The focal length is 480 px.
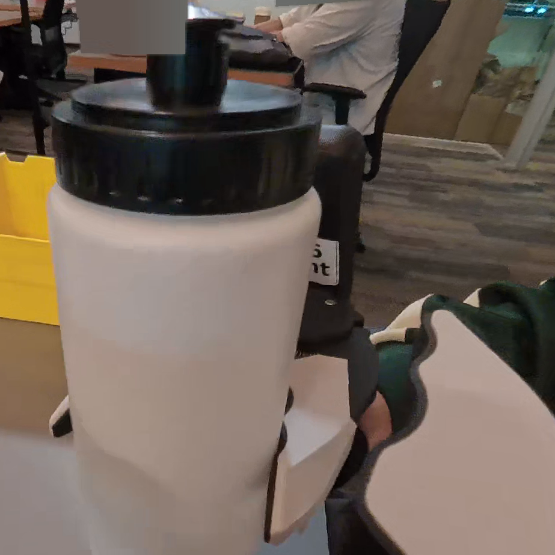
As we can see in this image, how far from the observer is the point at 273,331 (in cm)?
13.0

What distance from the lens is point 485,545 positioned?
0.070m

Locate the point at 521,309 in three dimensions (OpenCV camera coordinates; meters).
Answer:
(0.172, 0.029, 0.417)

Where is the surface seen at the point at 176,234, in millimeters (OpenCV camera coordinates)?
(-24, -9, 107)

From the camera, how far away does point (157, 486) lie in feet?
0.445

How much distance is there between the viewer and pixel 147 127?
0.106 metres

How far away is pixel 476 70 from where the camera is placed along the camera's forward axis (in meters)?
4.369

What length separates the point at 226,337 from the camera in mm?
120

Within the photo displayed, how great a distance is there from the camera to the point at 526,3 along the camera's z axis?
5.344 metres

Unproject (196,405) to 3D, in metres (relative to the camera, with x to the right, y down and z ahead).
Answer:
(-0.023, 0.035, 0.126)

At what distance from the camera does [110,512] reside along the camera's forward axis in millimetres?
144

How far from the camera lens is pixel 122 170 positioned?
105 mm
